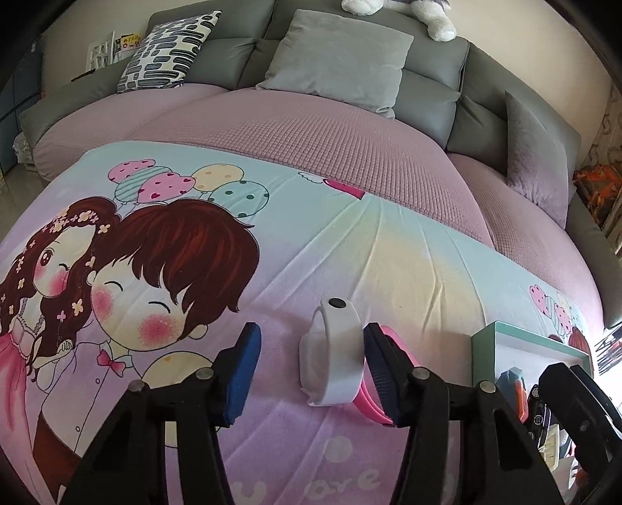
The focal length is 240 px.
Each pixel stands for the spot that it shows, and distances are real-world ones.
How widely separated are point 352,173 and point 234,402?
30.5 centimetres

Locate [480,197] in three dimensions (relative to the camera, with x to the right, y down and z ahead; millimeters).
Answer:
(410, -168, 449)

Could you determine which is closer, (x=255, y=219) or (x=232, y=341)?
(x=232, y=341)

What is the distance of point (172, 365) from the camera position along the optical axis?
4.74 inches

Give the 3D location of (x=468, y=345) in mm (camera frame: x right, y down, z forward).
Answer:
(137, 67, 166)

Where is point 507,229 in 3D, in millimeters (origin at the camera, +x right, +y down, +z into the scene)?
(405, -78, 360)

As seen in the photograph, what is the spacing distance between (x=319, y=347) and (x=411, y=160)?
0.400 m

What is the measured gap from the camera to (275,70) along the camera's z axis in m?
0.499

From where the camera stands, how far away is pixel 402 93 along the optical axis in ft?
1.859

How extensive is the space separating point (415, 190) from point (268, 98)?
413mm

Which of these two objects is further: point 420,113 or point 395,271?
point 420,113

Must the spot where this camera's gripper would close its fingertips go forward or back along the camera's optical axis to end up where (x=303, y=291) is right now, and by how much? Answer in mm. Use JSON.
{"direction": "forward", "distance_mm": 37}

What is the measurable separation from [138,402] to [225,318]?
91mm

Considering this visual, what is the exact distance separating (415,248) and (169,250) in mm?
222

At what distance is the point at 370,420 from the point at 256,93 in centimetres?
68.1

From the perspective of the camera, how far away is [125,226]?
164mm

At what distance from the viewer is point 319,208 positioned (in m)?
0.227

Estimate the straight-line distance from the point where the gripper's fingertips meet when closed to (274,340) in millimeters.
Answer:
28

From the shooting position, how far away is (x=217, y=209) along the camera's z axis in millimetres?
198

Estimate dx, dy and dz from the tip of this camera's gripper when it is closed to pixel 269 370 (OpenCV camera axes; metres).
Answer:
(-0.024, 0.027, 0.002)

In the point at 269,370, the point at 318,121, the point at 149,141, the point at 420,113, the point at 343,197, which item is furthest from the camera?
the point at 420,113

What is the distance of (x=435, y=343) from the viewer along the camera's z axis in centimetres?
16.3

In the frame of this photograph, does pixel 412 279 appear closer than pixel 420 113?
Yes

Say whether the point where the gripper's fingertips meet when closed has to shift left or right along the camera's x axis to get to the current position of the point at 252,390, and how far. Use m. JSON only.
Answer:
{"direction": "left", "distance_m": 0.033}

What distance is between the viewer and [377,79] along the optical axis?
493mm

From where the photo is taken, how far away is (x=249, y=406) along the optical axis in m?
0.118

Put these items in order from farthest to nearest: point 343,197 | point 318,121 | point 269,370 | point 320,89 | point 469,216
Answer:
point 320,89 → point 318,121 → point 469,216 → point 343,197 → point 269,370
